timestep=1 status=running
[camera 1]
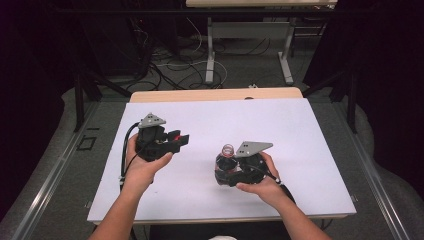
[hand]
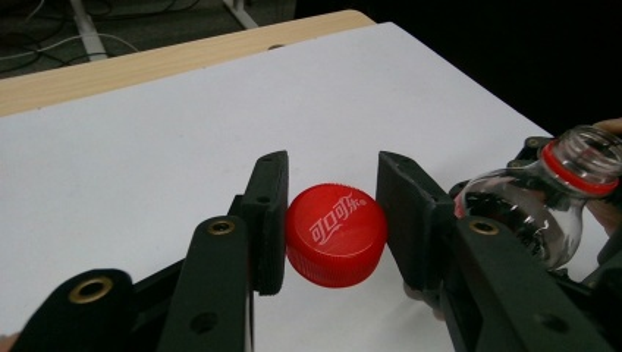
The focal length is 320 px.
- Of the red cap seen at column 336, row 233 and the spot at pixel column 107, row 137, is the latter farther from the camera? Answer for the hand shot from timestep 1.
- Yes.
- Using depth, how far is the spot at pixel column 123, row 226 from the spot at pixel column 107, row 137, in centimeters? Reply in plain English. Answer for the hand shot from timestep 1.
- Measured in 3D, the distance from the spot at pixel column 123, row 226 to the spot at pixel column 107, row 137 is 11.7 cm.
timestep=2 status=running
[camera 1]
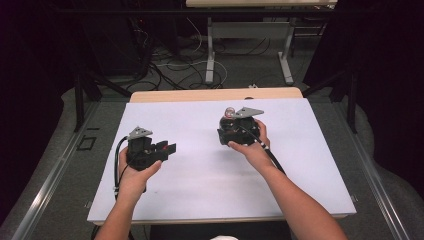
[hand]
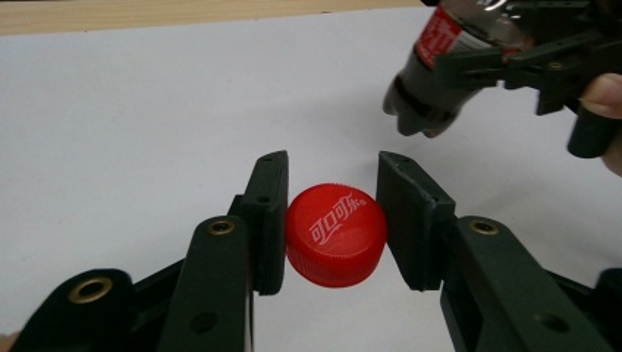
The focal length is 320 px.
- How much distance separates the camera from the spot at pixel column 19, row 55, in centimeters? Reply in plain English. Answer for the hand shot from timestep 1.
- Measured from the camera, the spot at pixel column 19, row 55 is 129.0 cm away.
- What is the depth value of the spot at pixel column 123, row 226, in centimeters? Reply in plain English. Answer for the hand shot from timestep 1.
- The spot at pixel column 123, row 226 has a depth from the camera of 29.5 cm.
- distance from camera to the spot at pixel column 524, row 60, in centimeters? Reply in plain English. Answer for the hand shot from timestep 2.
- The spot at pixel column 524, row 60 has a depth from the camera of 18.7 cm.
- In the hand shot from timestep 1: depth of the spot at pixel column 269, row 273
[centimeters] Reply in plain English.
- The estimated depth of the spot at pixel column 269, row 273 from the camera is 8.3 cm.
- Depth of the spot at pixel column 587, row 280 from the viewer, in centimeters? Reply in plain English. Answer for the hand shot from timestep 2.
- The spot at pixel column 587, row 280 lies at roughly 31.4 cm from the camera.
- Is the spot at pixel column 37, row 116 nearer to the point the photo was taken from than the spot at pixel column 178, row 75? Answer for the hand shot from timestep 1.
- Yes.
